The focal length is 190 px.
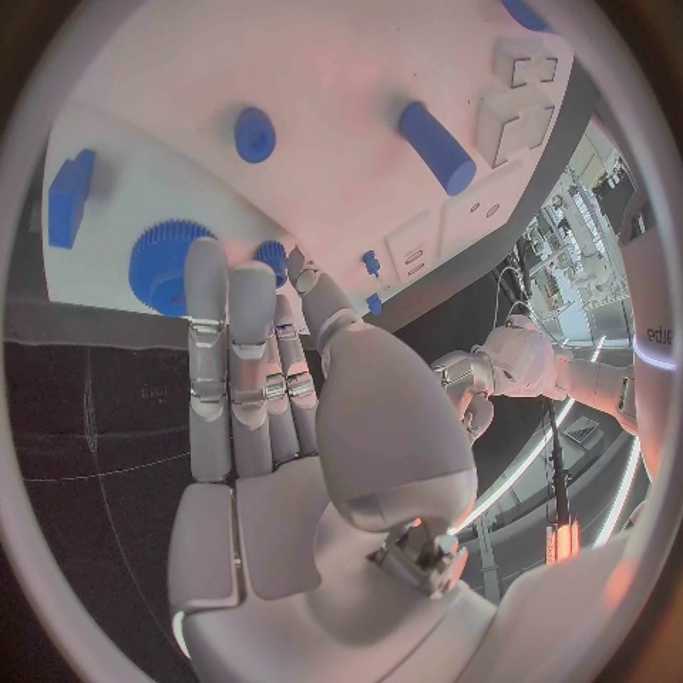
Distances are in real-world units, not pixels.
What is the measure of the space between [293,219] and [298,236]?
14mm

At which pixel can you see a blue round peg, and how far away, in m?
(256, 135), 0.049 m

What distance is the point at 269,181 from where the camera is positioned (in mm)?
77

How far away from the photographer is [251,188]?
75 millimetres

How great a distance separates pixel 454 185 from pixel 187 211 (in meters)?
0.125

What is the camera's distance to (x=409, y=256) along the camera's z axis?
0.205m

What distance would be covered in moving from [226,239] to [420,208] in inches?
5.72

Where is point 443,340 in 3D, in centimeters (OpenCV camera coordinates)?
(45.1, -0.1, 73.0)

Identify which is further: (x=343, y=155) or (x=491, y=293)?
(x=491, y=293)

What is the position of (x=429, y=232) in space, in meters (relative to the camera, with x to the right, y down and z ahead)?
(0.096, -0.089, 0.172)

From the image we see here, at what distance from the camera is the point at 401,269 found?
229 mm

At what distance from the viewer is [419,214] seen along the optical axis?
142mm

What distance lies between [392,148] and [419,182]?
40 mm

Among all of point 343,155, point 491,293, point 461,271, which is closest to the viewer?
point 343,155

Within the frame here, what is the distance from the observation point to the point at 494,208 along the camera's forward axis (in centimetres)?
16.3

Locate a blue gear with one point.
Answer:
[160, 272]

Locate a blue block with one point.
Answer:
(69, 197)

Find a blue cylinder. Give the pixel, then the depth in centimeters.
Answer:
(436,147), 6.3 centimeters

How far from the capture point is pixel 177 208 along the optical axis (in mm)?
61

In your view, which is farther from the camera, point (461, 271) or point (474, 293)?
point (474, 293)

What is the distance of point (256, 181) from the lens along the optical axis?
73 millimetres
